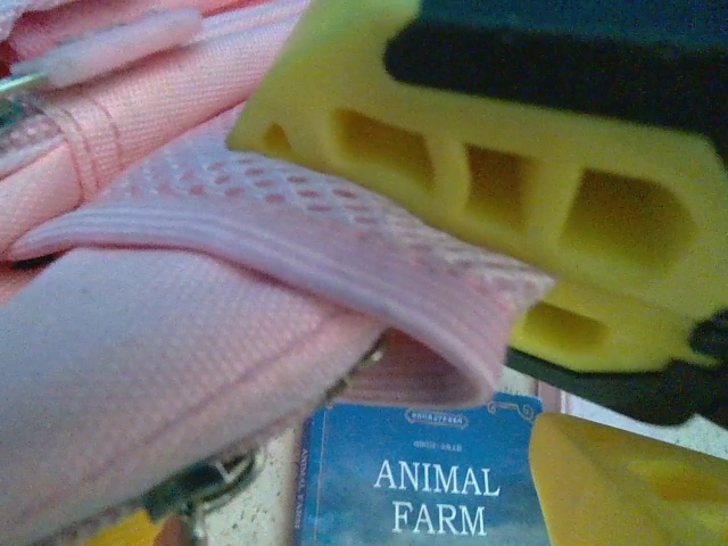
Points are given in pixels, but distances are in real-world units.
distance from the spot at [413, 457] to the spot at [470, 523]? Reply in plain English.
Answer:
As the crow flies, the spot at [413, 457] to the spot at [470, 523] is 4.4 cm.
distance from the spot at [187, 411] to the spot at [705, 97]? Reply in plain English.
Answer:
As the crow flies, the spot at [187, 411] to the spot at [705, 97] is 4.4 cm.
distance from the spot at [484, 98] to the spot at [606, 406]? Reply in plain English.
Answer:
As the crow flies, the spot at [484, 98] to the spot at [606, 406] is 4.9 cm.
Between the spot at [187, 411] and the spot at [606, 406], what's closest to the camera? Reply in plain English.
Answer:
Weighing the spot at [187, 411] against the spot at [606, 406] for camera distance, the nearer is the spot at [187, 411].
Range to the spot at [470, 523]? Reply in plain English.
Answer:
The spot at [470, 523] appears at a camera distance of 22.6 cm.
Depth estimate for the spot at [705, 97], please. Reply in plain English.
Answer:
From the lens, the spot at [705, 97] is about 2.6 cm away.
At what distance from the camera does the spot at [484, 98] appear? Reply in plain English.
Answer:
The depth of the spot at [484, 98] is 3.4 cm.
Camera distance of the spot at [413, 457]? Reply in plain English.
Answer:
The spot at [413, 457] appears at a camera distance of 23.2 cm.
